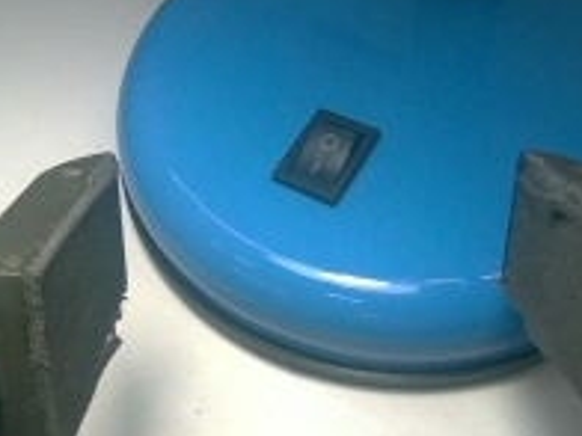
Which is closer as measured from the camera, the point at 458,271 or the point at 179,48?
the point at 458,271

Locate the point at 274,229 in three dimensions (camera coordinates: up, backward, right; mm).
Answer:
(-2, -130, -3)

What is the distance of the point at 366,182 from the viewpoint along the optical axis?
5.26 inches

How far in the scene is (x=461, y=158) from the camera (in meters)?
0.135

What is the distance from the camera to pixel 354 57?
5.94 inches

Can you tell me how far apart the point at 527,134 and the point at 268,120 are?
5.5 centimetres

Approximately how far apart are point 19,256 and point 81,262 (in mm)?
11

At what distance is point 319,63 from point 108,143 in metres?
0.064

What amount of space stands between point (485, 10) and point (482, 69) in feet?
0.063

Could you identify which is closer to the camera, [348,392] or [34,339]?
[34,339]

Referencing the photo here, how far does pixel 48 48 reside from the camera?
197 millimetres

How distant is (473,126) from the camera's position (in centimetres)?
13.9

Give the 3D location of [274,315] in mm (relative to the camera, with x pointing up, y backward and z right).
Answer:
(-20, -130, -3)

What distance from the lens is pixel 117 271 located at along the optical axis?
0.313ft

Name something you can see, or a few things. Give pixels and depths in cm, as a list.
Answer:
- black rocker switch [325,155]: 13.7 cm

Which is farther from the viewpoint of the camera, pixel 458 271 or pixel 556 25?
pixel 556 25

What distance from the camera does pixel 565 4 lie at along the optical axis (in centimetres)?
15.4

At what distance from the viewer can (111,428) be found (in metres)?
0.136
